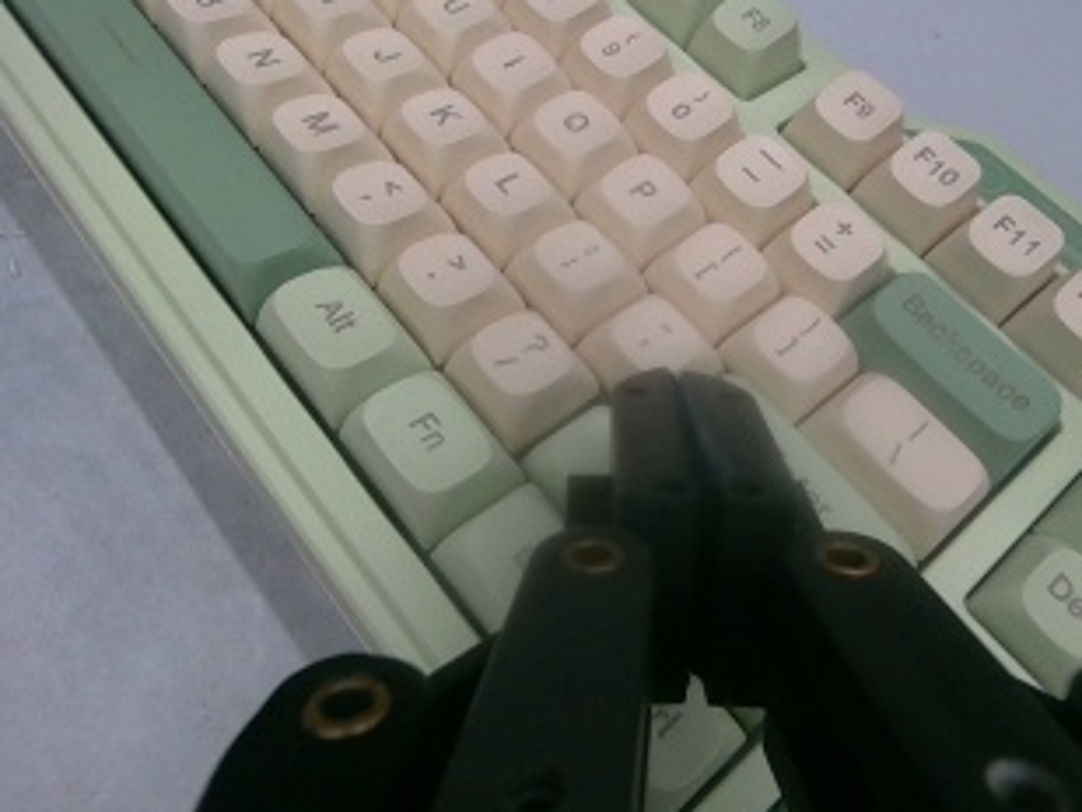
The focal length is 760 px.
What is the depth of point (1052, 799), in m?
0.047
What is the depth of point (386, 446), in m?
0.104
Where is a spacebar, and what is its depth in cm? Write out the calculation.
Location: (250, 232)
Endpoints: (130, 163), (211, 102)
Apparent span = sqrt((211 - 130)^2 + (163 - 102)^2) = 101 px
True span: about 1.7 cm
Depth = focal length * true span / apparent span = 760 * 1.7 / 101 = 12.8 cm
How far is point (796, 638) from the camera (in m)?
0.068
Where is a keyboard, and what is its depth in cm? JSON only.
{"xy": [439, 208], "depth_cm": 12.8}
